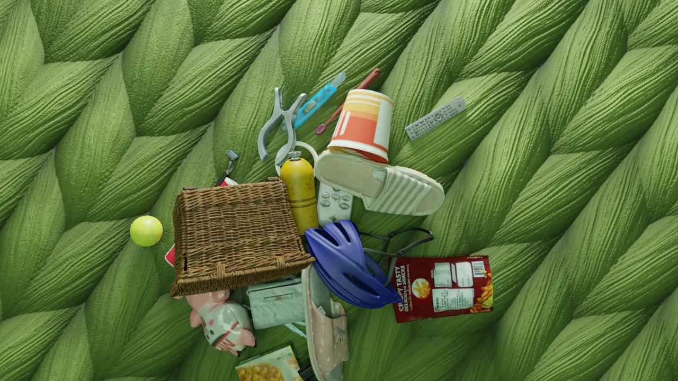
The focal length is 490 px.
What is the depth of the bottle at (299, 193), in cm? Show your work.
Opposite edges: (290, 152), (315, 228)
True size across the view ~ 16.4 cm
Size in the image = sqrt((315 - 290)**2 + (228 - 152)**2) = 80 px
Distance from the camera = focal length * true size / size in the image = 490 * 16.4 / 80 = 100.4 cm
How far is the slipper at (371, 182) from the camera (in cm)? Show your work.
Opposite edges: (314, 172), (443, 202)
True size across the view ~ 26.8 cm
Size in the image = sqrt((443 - 314)**2 + (202 - 172)**2) = 132 px
Distance from the camera = focal length * true size / size in the image = 490 * 26.8 / 132 = 99.5 cm
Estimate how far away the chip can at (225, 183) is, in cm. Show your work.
Opposite edges: (232, 179), (167, 262)
True size across the view ~ 22.5 cm
Size in the image = sqrt((232 - 167)**2 + (262 - 179)**2) = 105 px
Distance from the camera = focal length * true size / size in the image = 490 * 22.5 / 105 = 105.0 cm
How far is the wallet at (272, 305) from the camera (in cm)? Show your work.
Opposite edges: (250, 308), (302, 297)
True size across the view ~ 11.3 cm
Size in the image = sqrt((302 - 250)**2 + (308 - 297)**2) = 53 px
Distance from the camera = focal length * true size / size in the image = 490 * 11.3 / 53 = 104.5 cm
